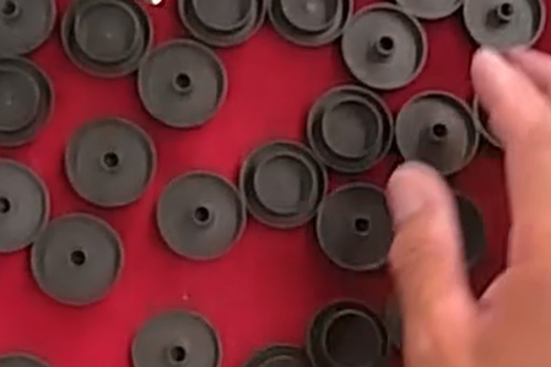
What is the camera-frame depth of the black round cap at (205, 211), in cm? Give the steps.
Opposite edges: (155, 216), (245, 216)
Actual size across the view ≈ 3.4 cm
Size in pixels = 245 − 155 = 90 px
Focal length ≈ 960 px
Depth = focal length × actual size / size in pixels = 960 × 3.4 / 90 = 36.3 cm
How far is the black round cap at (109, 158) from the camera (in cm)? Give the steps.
Opposite edges: (63, 164), (155, 164)
Actual size across the view ≈ 3.4 cm
Size in pixels = 155 − 63 = 92 px
Depth = focal length × actual size / size in pixels = 960 × 3.4 / 92 = 35.5 cm
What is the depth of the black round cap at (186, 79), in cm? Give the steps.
Opposite edges: (136, 84), (226, 84)
Actual size across the view ≈ 3.4 cm
Size in pixels = 226 − 136 = 90 px
Depth = focal length × actual size / size in pixels = 960 × 3.4 / 90 = 36.3 cm
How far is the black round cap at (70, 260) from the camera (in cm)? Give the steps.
Opposite edges: (29, 258), (123, 258)
Actual size across the view ≈ 3.5 cm
Size in pixels = 123 − 29 = 94 px
Depth = focal length × actual size / size in pixels = 960 × 3.5 / 94 = 35.7 cm
